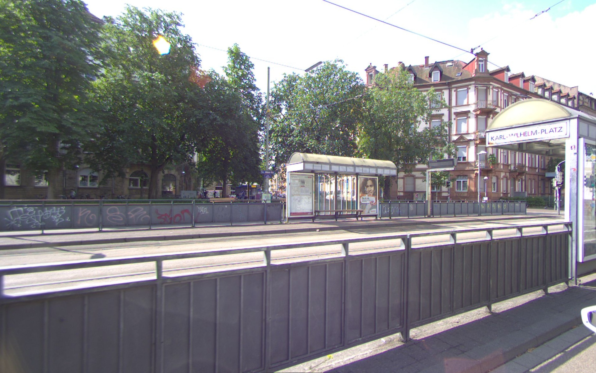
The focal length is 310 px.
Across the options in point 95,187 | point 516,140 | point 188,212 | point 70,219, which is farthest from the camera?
point 95,187

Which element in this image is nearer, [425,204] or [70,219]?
[70,219]

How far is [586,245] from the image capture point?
5033mm

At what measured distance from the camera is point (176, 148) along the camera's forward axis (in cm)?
2267

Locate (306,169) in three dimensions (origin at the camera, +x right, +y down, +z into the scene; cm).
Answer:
(30, -81, 1369)

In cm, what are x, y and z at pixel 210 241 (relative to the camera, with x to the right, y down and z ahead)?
(-258, 144, 877)

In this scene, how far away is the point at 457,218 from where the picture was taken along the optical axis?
16357mm

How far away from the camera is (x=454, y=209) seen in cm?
1950

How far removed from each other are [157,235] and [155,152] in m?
15.1

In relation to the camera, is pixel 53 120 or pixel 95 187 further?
pixel 95 187

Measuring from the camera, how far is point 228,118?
62.4ft

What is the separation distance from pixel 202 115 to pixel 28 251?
13.6m

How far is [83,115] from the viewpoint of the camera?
16.7 m

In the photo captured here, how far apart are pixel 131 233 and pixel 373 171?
32.6ft

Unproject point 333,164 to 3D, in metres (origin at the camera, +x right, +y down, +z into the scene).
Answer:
(1.41, -0.98, 12.85)

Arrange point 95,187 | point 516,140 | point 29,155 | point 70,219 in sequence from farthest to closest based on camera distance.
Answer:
point 95,187
point 29,155
point 70,219
point 516,140

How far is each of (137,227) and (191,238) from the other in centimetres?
238

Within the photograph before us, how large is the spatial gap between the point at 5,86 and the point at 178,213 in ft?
37.4

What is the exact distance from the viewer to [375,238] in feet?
30.9

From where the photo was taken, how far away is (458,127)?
4041cm

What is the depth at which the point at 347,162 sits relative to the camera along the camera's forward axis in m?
13.2

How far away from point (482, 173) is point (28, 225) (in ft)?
145

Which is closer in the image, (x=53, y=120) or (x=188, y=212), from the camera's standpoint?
(x=188, y=212)
